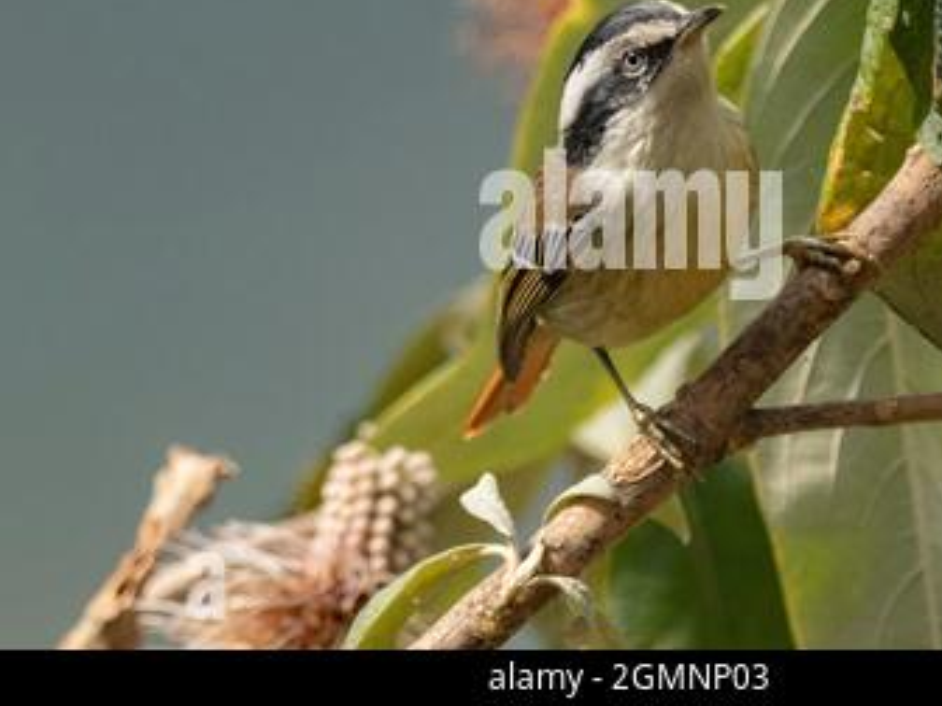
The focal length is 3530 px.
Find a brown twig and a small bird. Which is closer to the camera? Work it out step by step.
Brown twig: at (705, 407), depth: about 75.7 cm
Small bird: at (606, 141), depth: about 92.2 cm
Depths: 75.7 < 92.2
Closer: brown twig
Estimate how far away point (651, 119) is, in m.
0.903
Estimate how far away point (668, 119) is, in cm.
89.7
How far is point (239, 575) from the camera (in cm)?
110.2
